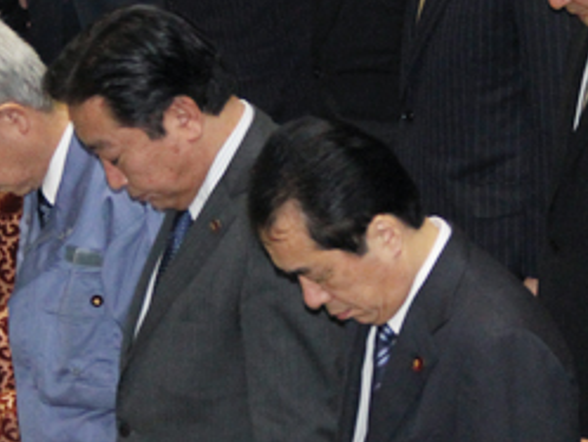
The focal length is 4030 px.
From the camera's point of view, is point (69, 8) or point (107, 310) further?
point (69, 8)

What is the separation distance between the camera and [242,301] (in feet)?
17.2

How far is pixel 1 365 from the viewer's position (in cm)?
798

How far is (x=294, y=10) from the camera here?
7830 mm

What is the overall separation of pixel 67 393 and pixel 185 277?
68 cm

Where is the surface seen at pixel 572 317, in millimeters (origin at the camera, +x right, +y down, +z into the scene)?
(429, 149, 6251)

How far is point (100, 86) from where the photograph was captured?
5.31m

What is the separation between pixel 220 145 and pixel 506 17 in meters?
1.35

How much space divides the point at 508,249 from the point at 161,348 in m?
1.50

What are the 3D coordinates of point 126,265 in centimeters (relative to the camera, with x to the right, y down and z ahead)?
(-24, 7, 588)

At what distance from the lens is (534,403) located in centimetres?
460

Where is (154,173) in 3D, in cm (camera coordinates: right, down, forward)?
(-18, -6, 533)

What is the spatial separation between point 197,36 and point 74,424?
2.87ft

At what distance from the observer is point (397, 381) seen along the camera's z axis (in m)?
4.81

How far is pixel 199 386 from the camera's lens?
211 inches

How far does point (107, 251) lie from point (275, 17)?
7.19 ft

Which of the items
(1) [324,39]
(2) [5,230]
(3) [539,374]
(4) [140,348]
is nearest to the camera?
(3) [539,374]

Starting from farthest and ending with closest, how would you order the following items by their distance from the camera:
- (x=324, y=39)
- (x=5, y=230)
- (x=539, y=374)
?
(x=5, y=230) → (x=324, y=39) → (x=539, y=374)

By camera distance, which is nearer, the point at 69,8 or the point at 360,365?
the point at 360,365

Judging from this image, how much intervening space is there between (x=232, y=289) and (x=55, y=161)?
2.73 feet

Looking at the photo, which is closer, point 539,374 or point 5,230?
point 539,374

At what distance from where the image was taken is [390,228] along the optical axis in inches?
187

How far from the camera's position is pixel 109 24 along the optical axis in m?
5.41
